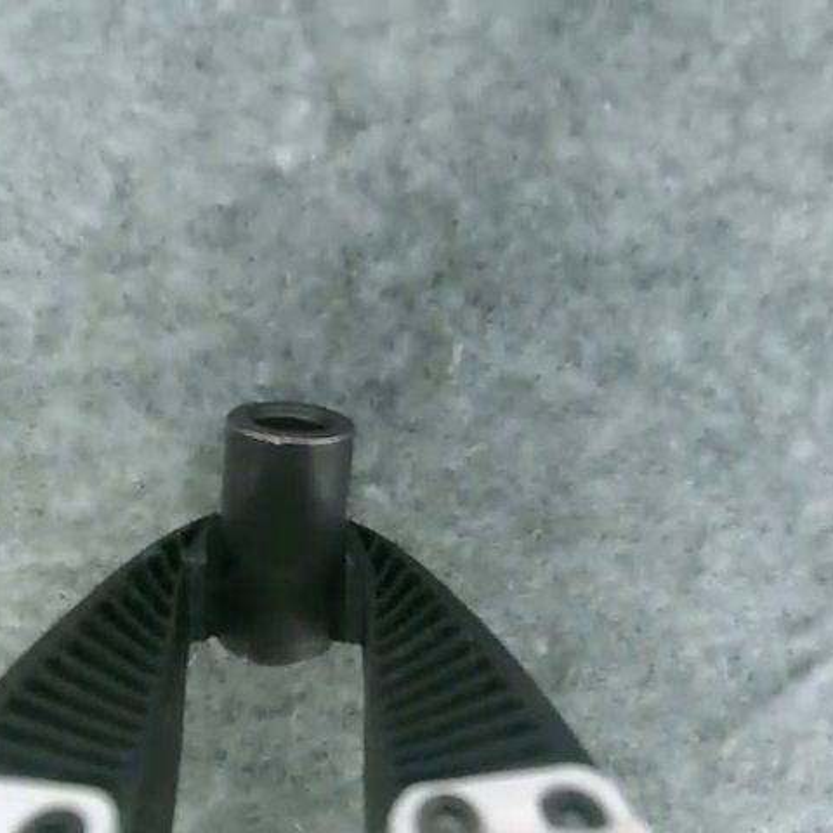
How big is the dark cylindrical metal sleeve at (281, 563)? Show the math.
True size ≈ 3.9 cm
Edge pixels: (276, 662), (291, 403)
Size in the image = √((291 - 276)² + (662 - 403)²) = 259 px
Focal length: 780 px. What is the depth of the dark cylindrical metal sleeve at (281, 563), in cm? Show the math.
Distance = focal length · true size / size in the image = 780 · 3.9 / 259 = 11.7 cm
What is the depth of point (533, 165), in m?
0.128
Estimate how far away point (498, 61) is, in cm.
12.5
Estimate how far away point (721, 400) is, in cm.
13.5
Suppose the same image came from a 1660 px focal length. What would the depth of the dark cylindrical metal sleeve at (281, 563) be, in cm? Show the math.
Distance = focal length · true size / size in the image = 1660 · 3.9 / 259 = 25.0 cm
